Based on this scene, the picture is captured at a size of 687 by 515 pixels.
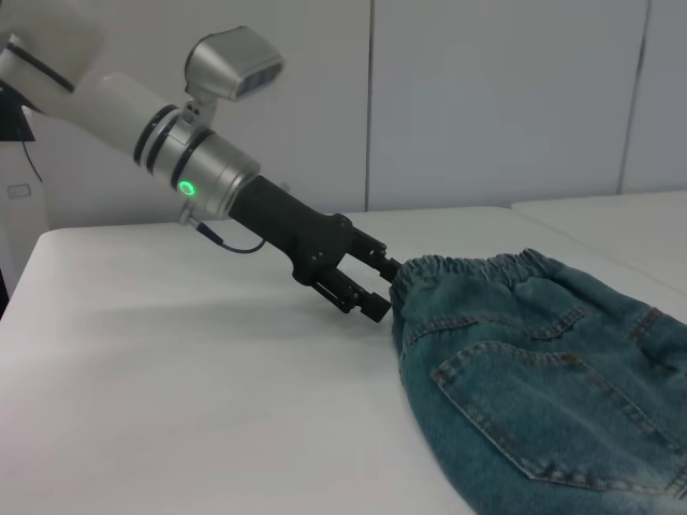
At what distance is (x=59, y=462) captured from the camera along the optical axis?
38.2 centimetres

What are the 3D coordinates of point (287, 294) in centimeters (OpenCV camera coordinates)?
(-6.0, 3.4, 61.2)

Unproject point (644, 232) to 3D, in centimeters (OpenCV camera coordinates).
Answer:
(35.3, -3.2, 78.7)

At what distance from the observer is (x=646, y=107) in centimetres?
89.1

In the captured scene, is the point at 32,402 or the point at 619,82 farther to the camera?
the point at 619,82

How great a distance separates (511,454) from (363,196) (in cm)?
53.5

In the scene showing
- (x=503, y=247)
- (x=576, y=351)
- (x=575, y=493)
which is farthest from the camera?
(x=503, y=247)

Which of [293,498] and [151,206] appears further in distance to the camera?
[151,206]

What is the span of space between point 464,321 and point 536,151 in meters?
0.487

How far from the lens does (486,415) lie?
1.280ft

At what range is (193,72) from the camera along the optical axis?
0.447m

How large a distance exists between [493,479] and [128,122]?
0.329 meters

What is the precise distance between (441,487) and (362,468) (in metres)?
0.047

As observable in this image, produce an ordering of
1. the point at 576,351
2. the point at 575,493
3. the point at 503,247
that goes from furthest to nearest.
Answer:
the point at 503,247
the point at 576,351
the point at 575,493

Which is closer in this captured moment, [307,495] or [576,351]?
[307,495]

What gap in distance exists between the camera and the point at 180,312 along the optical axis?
1.874 ft

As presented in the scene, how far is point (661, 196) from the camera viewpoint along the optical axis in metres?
0.934

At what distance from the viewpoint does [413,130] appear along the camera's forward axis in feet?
2.742

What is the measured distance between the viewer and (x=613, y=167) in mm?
919

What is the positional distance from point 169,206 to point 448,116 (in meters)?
0.371

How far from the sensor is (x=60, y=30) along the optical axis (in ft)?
1.398

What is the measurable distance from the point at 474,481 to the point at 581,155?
25.61 inches

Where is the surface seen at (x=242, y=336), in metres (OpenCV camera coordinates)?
(-0.089, 0.064, 0.533)
